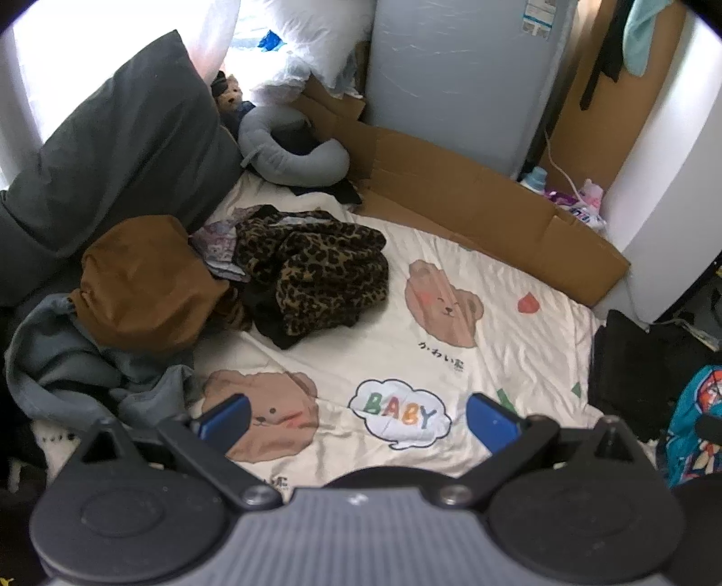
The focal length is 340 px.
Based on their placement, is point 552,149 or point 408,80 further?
point 552,149

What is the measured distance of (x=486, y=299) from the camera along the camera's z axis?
2.439ft

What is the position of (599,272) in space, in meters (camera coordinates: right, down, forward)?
(0.595, -0.107, 0.666)

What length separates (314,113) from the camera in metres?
0.801

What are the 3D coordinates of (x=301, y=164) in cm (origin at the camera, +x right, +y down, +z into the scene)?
(-14.3, -37.1, 74.7)

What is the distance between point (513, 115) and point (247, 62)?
0.673 meters

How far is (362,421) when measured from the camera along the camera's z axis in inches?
22.11

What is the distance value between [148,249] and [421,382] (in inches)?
22.51

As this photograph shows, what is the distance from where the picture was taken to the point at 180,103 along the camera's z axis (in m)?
0.522

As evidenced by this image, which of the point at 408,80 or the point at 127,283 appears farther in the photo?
the point at 408,80

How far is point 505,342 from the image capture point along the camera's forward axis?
68.2cm

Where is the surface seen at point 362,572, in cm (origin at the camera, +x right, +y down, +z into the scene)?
(0.0, 3.9, 3.9)

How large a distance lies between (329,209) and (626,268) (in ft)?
2.450

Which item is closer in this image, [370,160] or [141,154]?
[141,154]

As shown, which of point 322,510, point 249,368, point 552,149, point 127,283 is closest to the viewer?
point 322,510

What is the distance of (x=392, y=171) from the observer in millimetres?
867

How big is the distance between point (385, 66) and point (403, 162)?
0.903ft

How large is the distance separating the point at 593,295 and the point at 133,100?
1.168 meters

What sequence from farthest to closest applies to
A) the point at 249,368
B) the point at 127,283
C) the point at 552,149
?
the point at 552,149
the point at 249,368
the point at 127,283

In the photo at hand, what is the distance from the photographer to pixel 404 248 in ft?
2.628

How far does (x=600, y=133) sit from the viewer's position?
66.6 cm

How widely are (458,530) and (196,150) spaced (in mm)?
798

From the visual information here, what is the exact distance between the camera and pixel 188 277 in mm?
547
